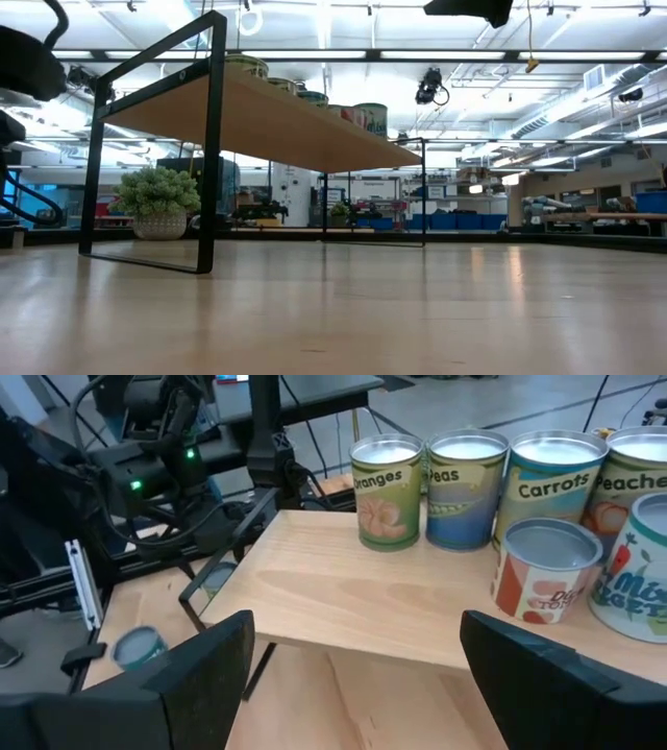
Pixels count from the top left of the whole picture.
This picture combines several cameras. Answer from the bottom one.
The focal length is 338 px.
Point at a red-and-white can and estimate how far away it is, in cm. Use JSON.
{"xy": [542, 573], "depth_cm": 22.9}
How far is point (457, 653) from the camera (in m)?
0.250
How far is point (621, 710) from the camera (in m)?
0.055
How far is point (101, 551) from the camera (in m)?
0.586
